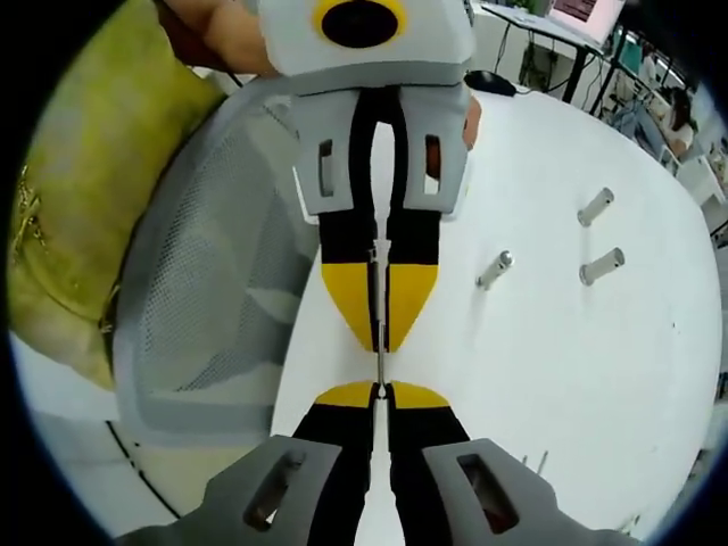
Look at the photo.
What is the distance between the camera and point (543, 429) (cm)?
16.4 centimetres
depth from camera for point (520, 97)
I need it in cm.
31.5 centimetres
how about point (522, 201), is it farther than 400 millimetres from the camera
No
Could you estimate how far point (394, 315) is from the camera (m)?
0.112 metres
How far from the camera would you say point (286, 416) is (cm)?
20.4 centimetres
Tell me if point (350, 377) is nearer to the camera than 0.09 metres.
No
